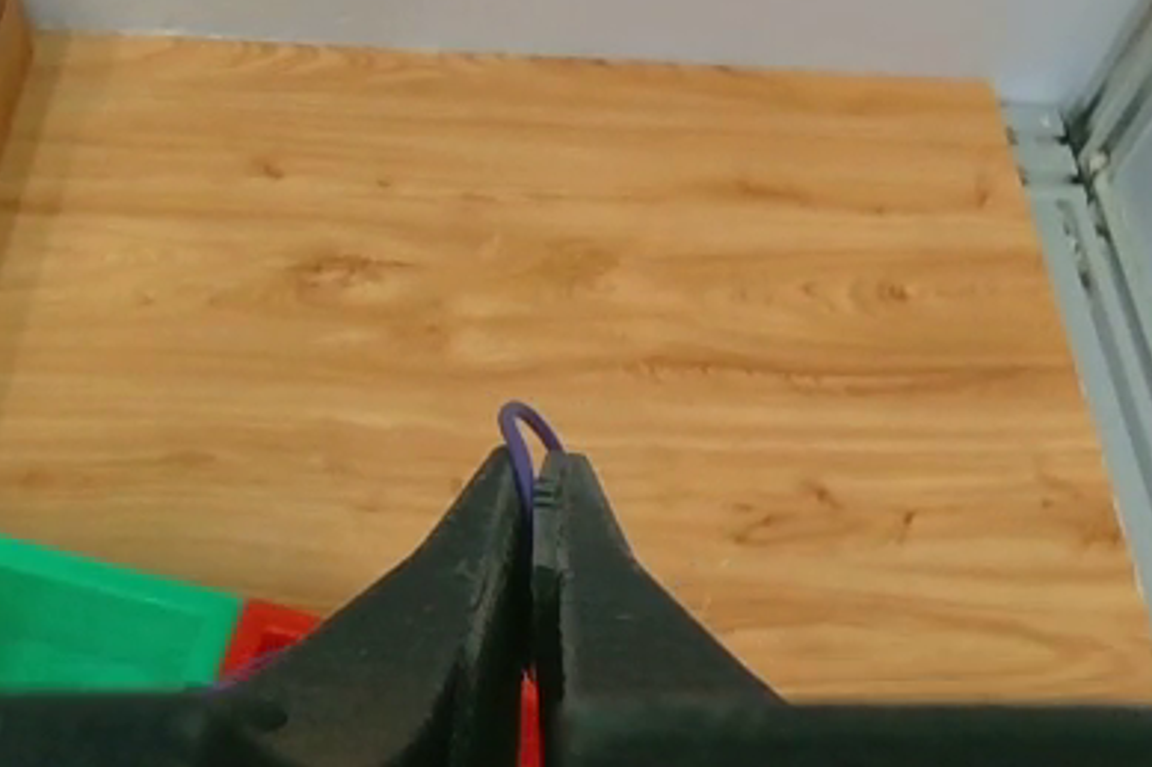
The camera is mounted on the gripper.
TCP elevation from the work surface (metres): 0.365
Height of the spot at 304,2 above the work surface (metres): 0.027
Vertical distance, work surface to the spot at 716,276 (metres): 0.000
